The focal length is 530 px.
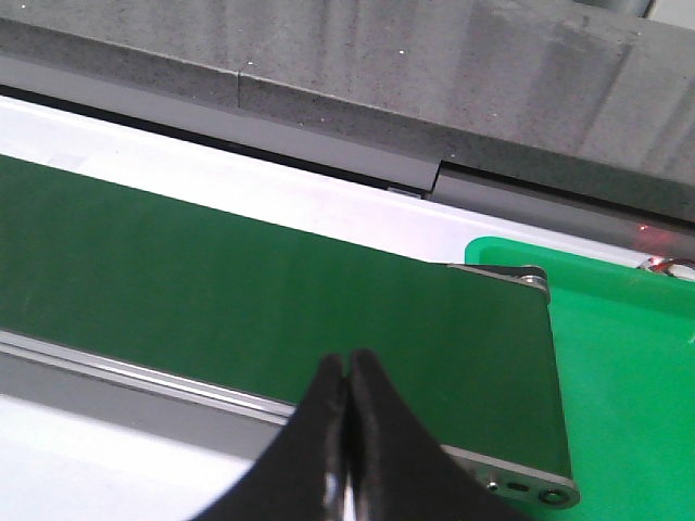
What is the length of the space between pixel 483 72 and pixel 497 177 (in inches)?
6.15

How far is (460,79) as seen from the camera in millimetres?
615

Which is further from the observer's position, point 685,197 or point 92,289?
point 685,197

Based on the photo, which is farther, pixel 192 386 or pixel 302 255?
pixel 302 255

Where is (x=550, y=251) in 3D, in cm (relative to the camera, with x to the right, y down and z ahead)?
(19.2, 0.3, 50.0)

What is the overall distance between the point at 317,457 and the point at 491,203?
54.1cm

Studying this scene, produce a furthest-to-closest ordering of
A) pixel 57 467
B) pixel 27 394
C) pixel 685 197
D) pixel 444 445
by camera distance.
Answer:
pixel 685 197
pixel 27 394
pixel 57 467
pixel 444 445

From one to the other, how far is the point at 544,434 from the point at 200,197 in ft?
1.21

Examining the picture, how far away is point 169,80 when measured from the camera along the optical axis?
54.5 centimetres

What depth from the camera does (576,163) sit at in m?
0.52

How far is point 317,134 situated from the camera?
0.56 m

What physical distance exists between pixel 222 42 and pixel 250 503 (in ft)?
1.91

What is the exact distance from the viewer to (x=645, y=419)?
40.7cm

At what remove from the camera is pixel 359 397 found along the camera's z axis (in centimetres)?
9.1

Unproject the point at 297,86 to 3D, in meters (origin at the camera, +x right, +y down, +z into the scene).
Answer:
(-0.046, -0.160, 0.531)

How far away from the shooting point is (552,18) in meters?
0.86

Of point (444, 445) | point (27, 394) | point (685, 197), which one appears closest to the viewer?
point (444, 445)

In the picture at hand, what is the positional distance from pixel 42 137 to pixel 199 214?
0.870 ft

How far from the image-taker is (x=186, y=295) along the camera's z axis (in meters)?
0.34

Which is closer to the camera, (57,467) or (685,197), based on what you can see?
(57,467)

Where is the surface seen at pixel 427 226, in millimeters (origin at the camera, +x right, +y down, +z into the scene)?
(86, -22, 548)

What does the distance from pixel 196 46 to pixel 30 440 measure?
1.315 feet

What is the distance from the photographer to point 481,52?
0.69 metres
